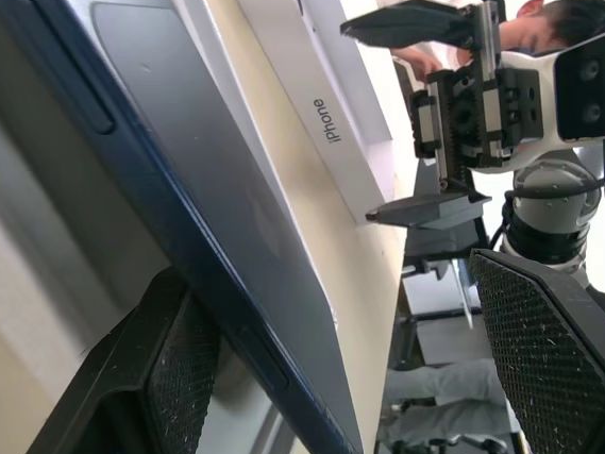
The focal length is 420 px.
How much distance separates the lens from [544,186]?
0.29 m

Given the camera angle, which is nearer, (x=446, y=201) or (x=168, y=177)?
(x=168, y=177)

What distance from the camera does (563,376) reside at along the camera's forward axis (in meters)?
0.06

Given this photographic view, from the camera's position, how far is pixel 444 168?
21.3cm

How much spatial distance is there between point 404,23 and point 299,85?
0.450 feet

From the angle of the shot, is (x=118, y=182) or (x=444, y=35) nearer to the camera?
(x=118, y=182)

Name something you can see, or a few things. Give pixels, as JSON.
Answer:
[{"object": "person", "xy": [552, 20]}]

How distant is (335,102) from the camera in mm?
310

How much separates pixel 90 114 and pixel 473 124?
18.1cm

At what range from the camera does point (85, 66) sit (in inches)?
2.40

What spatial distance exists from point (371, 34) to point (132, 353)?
173 millimetres

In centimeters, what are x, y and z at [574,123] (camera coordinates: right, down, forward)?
(12.1, -4.6, 18.0)

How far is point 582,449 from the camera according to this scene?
6.0 cm

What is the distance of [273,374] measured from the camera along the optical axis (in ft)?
0.26

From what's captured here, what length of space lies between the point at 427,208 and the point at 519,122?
0.187ft

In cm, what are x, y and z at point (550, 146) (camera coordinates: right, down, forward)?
(11.8, -3.8, 19.3)

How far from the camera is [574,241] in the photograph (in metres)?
0.31
